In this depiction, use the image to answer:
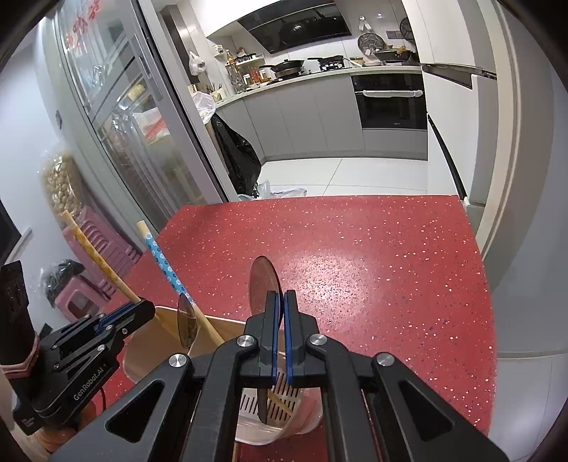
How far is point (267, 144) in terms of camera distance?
202.9cm

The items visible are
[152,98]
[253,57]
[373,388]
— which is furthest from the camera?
[253,57]

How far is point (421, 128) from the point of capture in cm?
123.4

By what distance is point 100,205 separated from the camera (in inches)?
42.20

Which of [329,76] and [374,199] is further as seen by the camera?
[329,76]

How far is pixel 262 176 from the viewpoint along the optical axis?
1986mm

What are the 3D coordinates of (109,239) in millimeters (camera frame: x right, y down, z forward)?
(-1127, -21, 1141)

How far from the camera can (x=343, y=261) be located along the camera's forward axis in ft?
1.04

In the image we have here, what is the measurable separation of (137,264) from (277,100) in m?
1.77

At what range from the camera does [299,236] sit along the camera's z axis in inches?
15.34

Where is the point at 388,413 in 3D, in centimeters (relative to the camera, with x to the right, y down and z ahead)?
(3.3, 5.1, 4.4)

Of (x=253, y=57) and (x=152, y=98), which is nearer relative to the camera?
(x=152, y=98)

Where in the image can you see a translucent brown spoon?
[262,284]

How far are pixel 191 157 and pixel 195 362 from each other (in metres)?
0.55

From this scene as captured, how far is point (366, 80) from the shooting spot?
1180mm

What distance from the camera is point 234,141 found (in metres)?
0.86

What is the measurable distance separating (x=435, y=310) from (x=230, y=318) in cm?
28.2

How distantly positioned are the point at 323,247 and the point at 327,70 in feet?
5.99
